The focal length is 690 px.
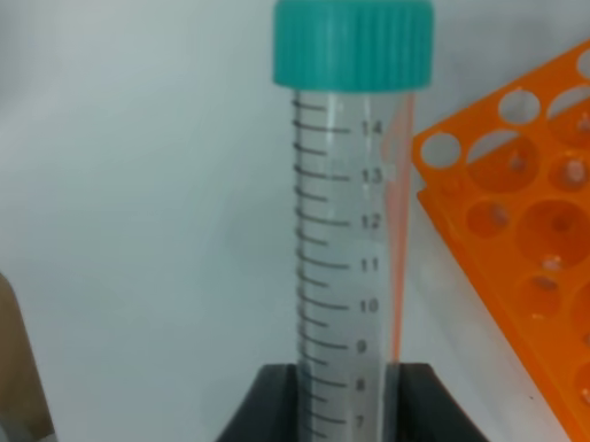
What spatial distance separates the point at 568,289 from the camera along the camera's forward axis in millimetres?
233

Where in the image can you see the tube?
(349, 260)

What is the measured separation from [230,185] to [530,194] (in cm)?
14.9

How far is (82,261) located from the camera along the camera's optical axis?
13.87 inches

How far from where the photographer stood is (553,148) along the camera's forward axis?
0.246 metres

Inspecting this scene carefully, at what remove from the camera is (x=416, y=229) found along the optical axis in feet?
0.990

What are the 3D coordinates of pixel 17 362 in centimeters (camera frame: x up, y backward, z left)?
(-25.6, -127.5, 50.1)

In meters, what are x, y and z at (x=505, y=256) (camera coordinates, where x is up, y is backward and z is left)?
(-0.012, -0.240, -0.074)

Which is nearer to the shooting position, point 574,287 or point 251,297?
point 574,287

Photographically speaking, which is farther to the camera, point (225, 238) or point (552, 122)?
point (225, 238)

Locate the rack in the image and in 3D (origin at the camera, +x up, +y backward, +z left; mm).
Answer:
(574, 247), at (-9, -243, -99)

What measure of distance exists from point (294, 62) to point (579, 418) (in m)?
0.188

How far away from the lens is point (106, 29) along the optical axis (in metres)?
0.380

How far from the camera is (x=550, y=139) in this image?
24.8 cm

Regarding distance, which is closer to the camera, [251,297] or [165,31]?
[251,297]

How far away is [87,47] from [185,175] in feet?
0.318

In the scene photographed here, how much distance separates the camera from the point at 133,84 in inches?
14.46

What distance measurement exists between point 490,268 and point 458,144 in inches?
2.07

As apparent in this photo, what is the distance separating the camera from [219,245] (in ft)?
1.085
